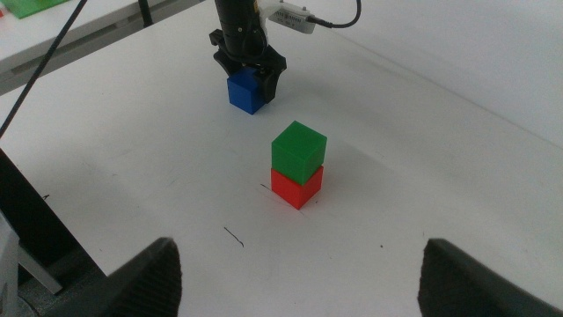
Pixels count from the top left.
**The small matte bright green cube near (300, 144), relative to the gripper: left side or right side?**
Right

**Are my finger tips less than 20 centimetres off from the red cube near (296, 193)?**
No

